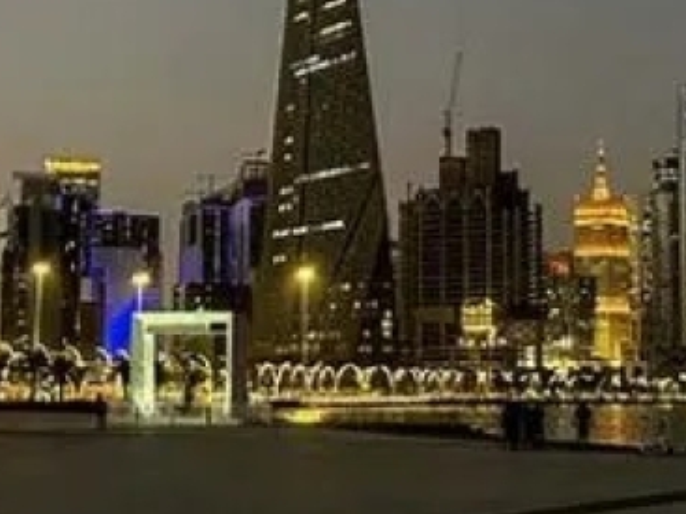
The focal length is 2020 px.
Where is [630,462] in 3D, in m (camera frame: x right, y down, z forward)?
(5.93, 4.23, 41.88)

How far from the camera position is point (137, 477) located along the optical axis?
33.5 metres

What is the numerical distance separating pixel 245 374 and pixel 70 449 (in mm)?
27288

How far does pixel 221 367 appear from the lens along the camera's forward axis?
7267 centimetres

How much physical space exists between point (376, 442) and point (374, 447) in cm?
494

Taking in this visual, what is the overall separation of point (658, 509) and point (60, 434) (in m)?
35.1

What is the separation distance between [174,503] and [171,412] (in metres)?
46.1

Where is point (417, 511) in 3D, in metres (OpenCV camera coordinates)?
(0.94, 3.18, 25.50)

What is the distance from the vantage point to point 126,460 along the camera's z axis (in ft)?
132

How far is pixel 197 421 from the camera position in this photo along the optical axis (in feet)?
228

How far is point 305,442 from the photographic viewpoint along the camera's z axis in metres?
55.2

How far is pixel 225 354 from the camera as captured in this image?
231 ft

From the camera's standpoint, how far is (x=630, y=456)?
4468cm

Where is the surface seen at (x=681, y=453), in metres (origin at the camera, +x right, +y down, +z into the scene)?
(7.76, 4.50, 46.65)

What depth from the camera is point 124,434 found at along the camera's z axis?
58937 mm

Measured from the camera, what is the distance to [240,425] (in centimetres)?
6901
